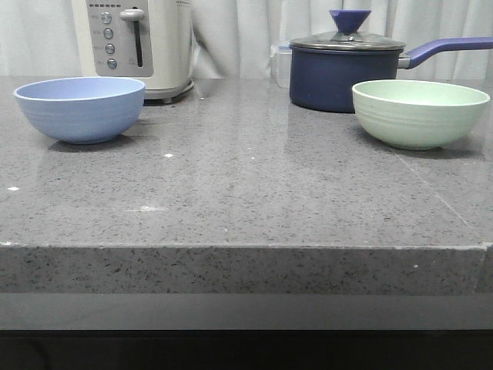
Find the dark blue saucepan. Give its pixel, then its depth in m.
(326, 68), 0.528 m
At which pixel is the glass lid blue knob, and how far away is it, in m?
(350, 22), 0.554 m
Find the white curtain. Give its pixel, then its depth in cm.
(233, 38), 83.6 cm
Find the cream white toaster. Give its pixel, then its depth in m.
(147, 42), 0.542 m
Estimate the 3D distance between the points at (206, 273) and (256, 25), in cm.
65.6
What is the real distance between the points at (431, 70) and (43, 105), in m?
0.793
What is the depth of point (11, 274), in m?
0.252
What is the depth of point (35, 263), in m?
0.248
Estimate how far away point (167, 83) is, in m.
0.575
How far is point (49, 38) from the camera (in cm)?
79.7
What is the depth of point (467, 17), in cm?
77.7
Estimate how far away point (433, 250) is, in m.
0.244
